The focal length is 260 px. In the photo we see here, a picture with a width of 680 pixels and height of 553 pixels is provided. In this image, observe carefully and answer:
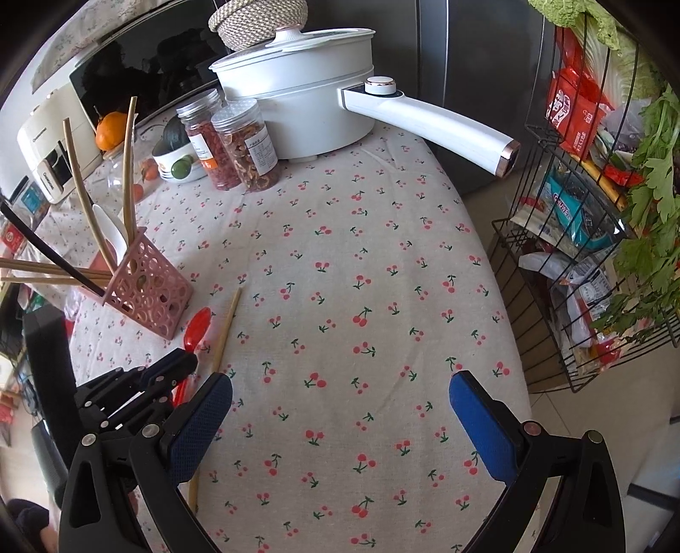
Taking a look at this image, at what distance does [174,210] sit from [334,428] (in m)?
0.376

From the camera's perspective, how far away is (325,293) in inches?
9.27

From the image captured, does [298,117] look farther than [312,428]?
Yes

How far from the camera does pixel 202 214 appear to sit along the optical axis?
31.2 cm

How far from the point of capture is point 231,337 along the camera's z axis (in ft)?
0.736

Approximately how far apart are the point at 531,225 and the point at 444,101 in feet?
0.924

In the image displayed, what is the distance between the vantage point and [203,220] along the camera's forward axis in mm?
305

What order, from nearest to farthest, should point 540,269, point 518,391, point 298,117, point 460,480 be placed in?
point 460,480 < point 518,391 < point 298,117 < point 540,269

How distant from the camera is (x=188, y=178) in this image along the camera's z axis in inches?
13.46

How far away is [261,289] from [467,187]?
65.4 centimetres

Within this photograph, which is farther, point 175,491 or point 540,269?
point 540,269

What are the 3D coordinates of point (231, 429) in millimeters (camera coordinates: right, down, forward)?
(-91, 107, 184)

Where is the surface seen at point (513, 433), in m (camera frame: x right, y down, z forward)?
(0.054, 0.042, 0.061)

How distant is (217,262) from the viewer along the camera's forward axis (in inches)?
10.59

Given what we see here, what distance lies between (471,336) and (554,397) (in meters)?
0.471

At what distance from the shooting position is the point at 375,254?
0.249m

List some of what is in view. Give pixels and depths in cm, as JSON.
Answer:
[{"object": "long handle", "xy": [439, 129], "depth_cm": 19.5}, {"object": "chopstick", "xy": [226, 329], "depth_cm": 22.7}]

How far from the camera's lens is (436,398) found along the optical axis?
17.8 centimetres
